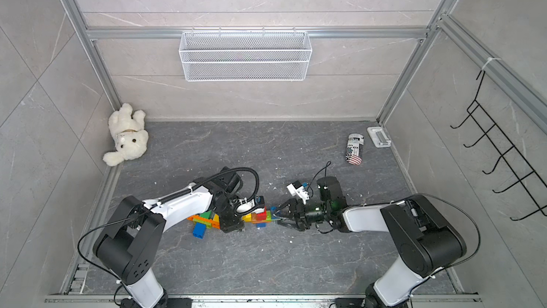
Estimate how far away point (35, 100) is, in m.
0.735
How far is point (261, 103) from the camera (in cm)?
119.9
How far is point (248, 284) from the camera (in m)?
0.804
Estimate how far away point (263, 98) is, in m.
1.174
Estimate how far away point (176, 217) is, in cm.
54.6
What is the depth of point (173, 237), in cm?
89.5
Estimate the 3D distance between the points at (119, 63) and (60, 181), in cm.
48.9
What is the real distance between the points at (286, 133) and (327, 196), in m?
0.454
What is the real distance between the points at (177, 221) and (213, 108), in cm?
74.1
